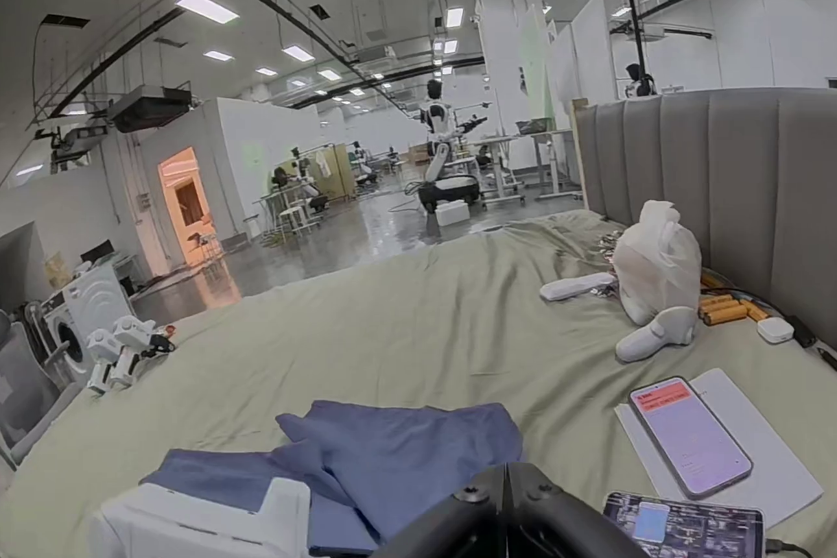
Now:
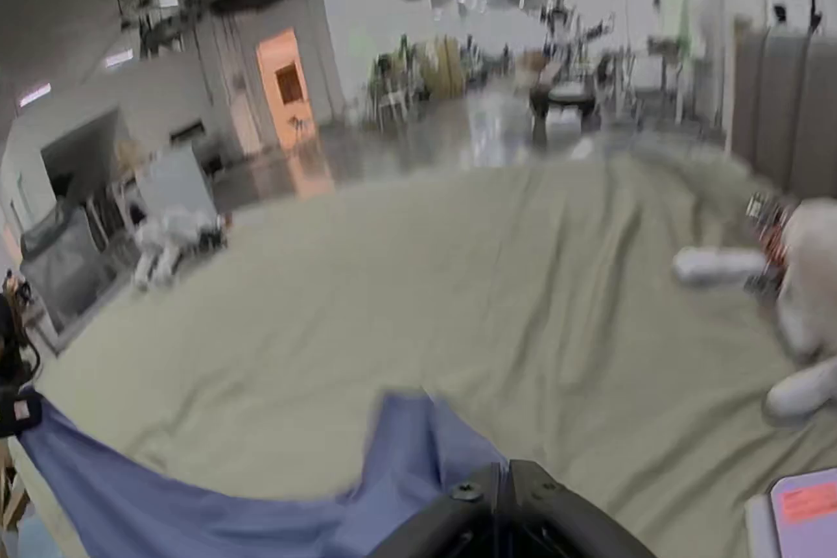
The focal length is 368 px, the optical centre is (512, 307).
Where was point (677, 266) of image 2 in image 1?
[543, 293]
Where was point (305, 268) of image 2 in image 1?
[260, 352]
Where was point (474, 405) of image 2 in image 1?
[417, 401]
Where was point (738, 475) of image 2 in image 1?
[603, 395]
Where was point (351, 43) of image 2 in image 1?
[245, 157]
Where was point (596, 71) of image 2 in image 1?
[476, 158]
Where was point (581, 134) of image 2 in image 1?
[470, 219]
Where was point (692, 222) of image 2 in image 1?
[555, 265]
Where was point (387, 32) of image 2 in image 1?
[279, 144]
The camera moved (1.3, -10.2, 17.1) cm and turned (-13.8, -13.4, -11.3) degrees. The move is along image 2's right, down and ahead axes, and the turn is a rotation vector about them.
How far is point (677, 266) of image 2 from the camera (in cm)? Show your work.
Same point in image 1: (543, 293)
Lens distortion: too large to triangulate
Depth by eye ≈ 46.0 cm
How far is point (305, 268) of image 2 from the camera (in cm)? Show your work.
Same point in image 1: (260, 352)
Lens distortion: too large to triangulate
Depth by eye ≈ 61.5 cm
